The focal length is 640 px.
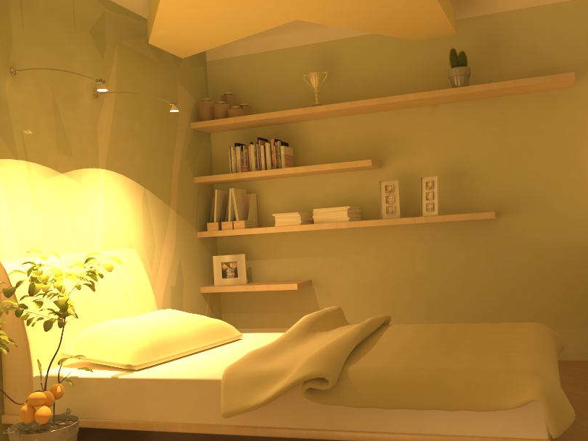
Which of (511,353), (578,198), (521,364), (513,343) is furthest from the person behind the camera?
(578,198)

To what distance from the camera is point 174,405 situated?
2.58 m

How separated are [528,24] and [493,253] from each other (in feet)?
4.99

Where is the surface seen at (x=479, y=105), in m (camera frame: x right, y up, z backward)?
(1.25, 0.77, -4.25)

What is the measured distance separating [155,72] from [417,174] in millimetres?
1906

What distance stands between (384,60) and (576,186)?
1.55 metres

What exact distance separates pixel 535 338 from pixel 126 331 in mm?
1795

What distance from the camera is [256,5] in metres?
3.41

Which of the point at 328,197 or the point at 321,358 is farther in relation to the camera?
the point at 328,197

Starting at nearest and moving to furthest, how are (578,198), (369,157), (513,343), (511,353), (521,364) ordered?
(521,364) < (511,353) < (513,343) < (578,198) < (369,157)

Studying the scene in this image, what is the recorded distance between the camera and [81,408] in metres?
2.74

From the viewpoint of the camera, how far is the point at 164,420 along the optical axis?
2.60 metres

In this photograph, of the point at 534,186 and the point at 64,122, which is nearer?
the point at 64,122

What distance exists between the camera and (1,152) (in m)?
3.02

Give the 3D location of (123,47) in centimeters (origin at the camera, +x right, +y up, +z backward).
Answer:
(-106, 107, -397)

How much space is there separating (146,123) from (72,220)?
3.18ft

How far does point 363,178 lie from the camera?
4.54m

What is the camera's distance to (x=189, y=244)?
15.0ft

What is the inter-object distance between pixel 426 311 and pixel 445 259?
0.38 metres

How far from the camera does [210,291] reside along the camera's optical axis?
4.64 m

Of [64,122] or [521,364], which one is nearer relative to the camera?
[521,364]

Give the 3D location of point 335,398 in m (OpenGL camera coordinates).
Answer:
(0.15, -0.62, -2.26)

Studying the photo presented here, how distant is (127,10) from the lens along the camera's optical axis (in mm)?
4036
